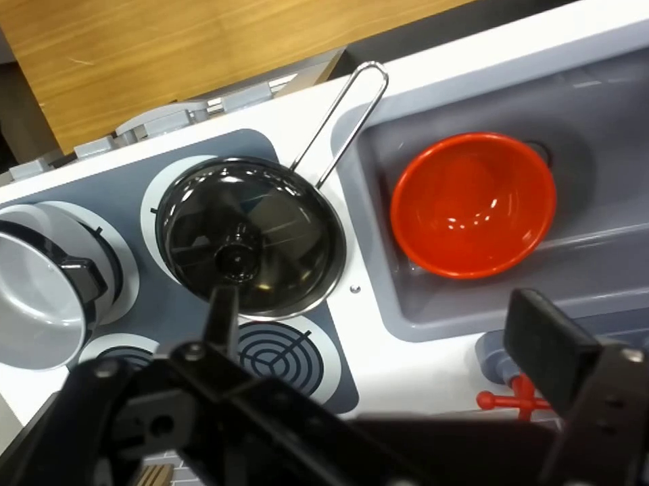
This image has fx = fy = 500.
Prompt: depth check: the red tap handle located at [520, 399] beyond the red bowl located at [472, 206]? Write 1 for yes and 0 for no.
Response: 0

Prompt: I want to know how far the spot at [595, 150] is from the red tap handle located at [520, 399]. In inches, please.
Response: approx. 7.8 in

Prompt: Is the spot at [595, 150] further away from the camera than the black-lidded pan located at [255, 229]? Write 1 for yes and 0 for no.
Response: 1

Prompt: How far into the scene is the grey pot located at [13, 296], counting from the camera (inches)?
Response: approx. 16.2 in

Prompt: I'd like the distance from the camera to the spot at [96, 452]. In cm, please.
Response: approx. 8.1 cm

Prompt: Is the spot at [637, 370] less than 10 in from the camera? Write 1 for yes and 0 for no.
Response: 1

